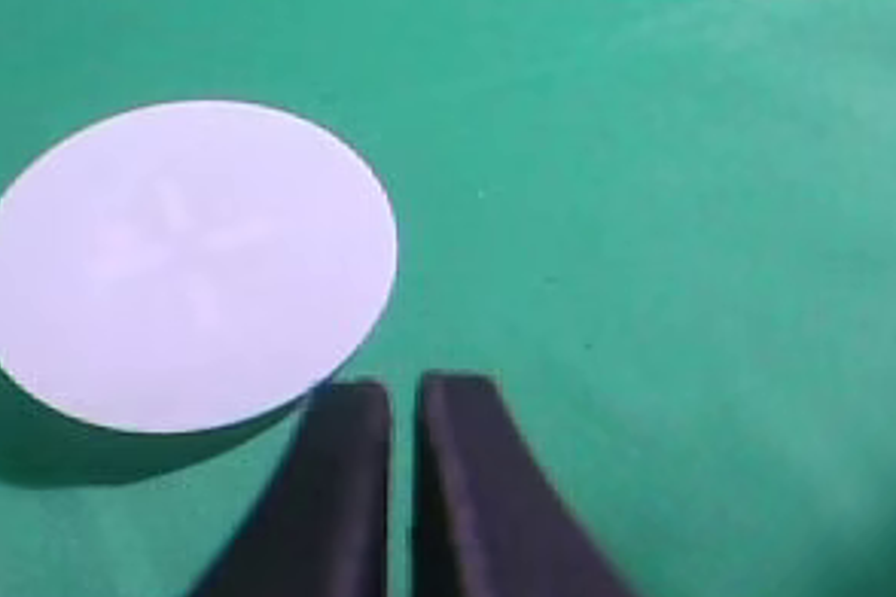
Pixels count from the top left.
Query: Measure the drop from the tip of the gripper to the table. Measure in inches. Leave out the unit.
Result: 8.4
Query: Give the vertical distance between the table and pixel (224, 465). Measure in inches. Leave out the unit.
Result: 0.0
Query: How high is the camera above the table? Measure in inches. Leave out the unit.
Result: 12.5
